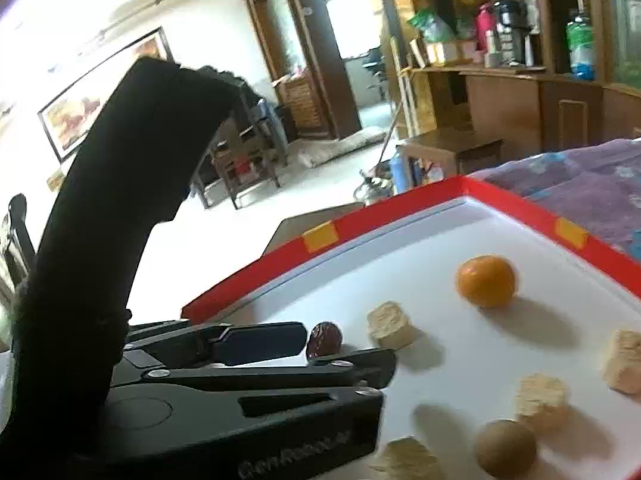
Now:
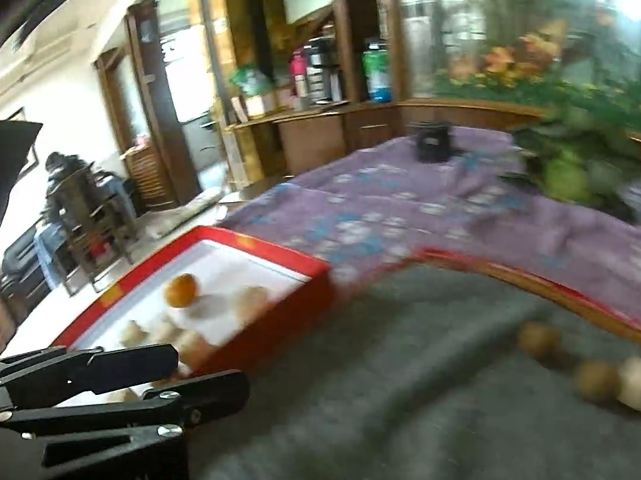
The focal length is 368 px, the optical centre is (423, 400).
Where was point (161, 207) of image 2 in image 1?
[315, 137]
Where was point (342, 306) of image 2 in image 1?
out of view
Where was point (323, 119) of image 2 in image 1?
[517, 82]
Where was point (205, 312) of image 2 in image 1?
[529, 331]
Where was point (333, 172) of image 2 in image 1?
[609, 159]
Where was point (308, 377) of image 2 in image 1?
out of view
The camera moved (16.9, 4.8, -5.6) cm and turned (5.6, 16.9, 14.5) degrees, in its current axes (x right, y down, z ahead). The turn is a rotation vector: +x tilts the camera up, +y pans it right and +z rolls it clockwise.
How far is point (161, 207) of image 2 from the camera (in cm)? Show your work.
In image 1: (315, 137)
Lens distortion: too large to triangulate
Estimated depth ≈ 276.4 cm
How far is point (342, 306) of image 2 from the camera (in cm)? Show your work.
In image 1: out of view, so can't triangulate
Estimated depth ≈ 24.5 cm
